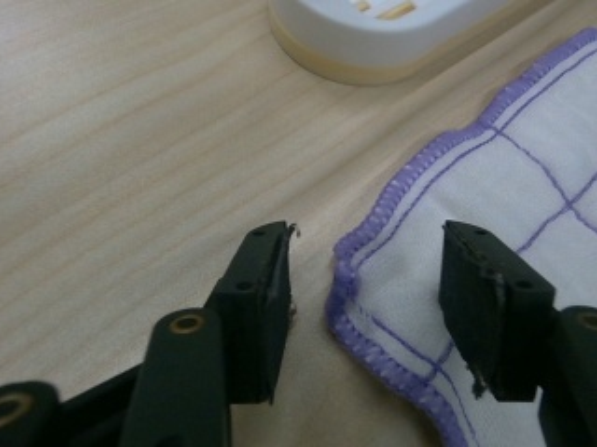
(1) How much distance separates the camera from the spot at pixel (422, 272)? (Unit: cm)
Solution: 11.9cm
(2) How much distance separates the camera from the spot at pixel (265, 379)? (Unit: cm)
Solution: 7.3cm
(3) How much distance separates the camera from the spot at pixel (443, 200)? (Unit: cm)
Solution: 12.9cm
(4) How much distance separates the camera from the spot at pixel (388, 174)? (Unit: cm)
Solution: 13.2cm
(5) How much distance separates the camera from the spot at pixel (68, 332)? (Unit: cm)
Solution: 10.8cm
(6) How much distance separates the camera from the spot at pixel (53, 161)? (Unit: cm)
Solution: 12.7cm
